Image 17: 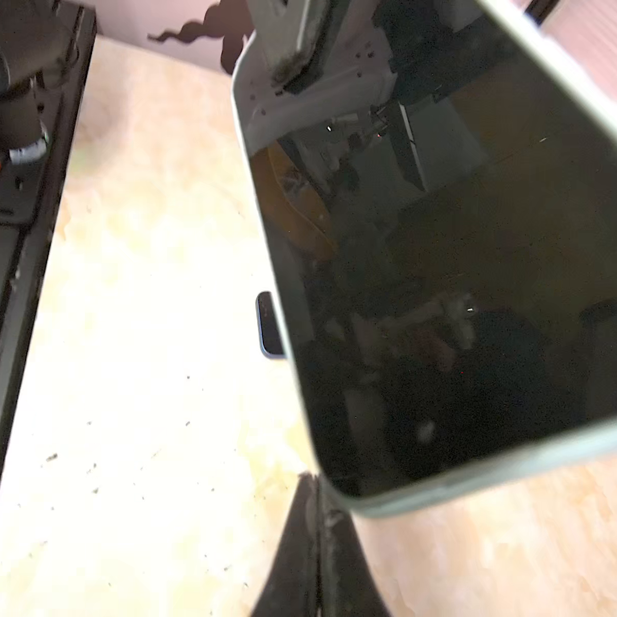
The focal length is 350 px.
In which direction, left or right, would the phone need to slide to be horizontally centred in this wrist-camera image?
left
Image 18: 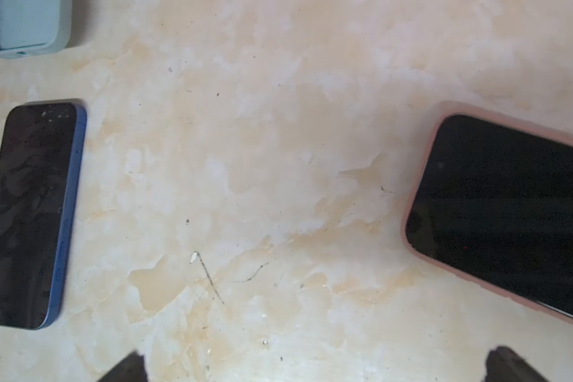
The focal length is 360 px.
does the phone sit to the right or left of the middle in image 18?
left
